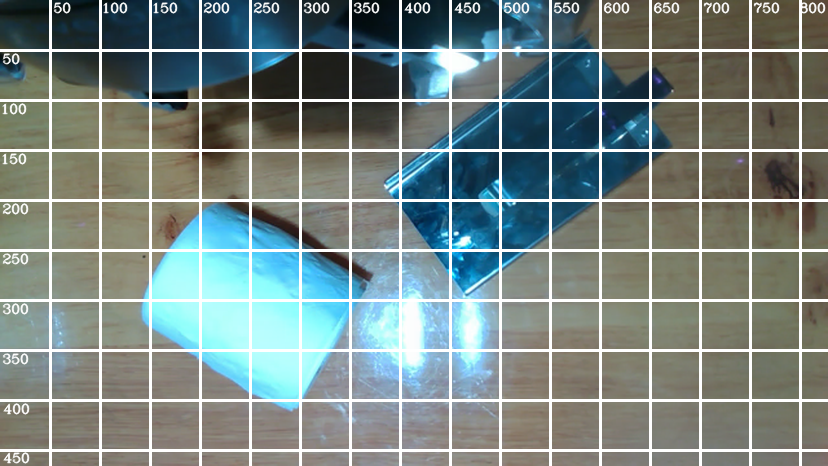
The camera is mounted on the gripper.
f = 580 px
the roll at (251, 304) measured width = 4 inches
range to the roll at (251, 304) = 13 inches
